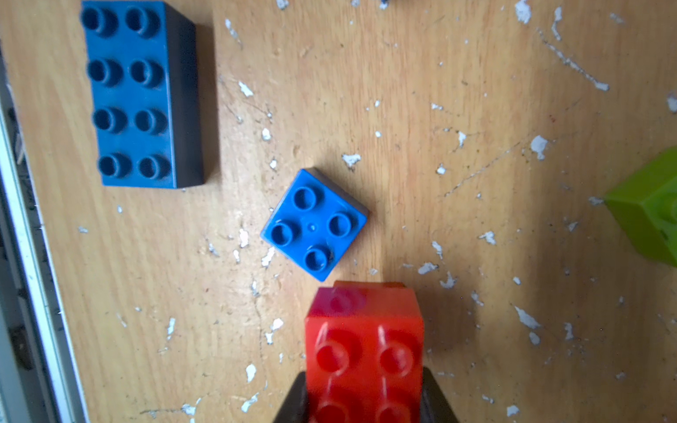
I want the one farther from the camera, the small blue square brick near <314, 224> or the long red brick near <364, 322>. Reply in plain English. My answer is the small blue square brick.
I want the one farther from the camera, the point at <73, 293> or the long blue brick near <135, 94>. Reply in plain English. My answer is the point at <73, 293>.
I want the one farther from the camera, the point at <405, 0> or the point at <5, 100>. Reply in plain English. My answer is the point at <5, 100>.
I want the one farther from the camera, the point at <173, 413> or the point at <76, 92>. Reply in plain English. My answer is the point at <173, 413>.
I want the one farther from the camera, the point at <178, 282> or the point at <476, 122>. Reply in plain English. My answer is the point at <178, 282>.
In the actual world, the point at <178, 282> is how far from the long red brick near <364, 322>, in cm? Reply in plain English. approx 11.2 centimetres
